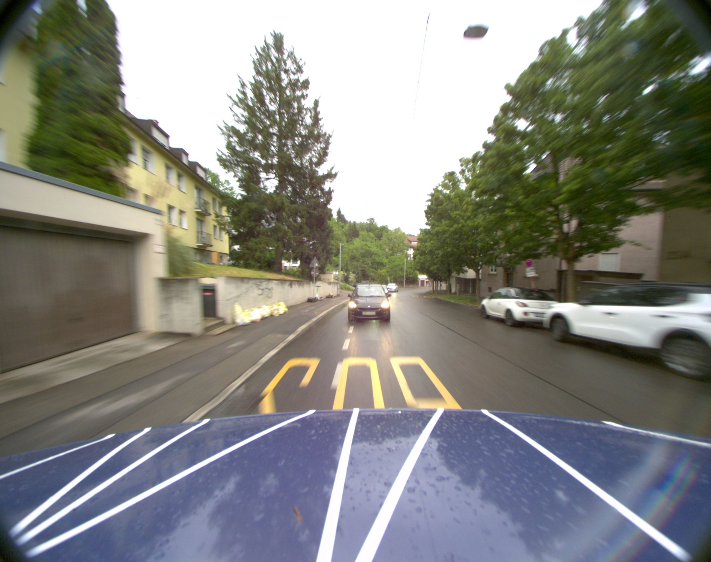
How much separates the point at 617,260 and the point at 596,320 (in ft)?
49.6

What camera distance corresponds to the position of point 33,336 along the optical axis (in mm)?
3968

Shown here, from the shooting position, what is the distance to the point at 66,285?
4433mm

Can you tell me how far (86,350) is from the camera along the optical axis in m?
4.76

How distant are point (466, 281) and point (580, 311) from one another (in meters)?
36.1

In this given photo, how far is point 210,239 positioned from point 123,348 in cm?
2163

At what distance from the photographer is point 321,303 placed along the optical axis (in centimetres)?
1759

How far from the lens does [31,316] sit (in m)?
3.94

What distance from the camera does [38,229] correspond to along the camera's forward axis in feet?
12.8

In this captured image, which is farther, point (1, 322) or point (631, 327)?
point (631, 327)

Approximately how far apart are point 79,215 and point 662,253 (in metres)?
17.6

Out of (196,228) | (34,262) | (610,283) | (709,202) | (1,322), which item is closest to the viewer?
(1,322)

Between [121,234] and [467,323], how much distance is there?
10838mm

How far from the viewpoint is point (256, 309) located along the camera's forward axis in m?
9.89

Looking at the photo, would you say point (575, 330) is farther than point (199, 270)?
No

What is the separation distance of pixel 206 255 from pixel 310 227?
10173mm

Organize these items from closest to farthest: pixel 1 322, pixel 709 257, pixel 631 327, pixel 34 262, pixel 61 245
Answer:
pixel 1 322 < pixel 34 262 < pixel 61 245 < pixel 631 327 < pixel 709 257

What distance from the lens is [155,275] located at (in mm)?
6117

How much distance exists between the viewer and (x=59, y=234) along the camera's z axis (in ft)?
14.2

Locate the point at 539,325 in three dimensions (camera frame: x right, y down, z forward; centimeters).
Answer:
(616, 141, 843)

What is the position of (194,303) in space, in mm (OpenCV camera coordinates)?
(-4073, 496, 6272)

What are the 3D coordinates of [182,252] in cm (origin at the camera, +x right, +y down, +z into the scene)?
(-638, -114, 912)

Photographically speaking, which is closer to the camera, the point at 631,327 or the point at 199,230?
the point at 631,327
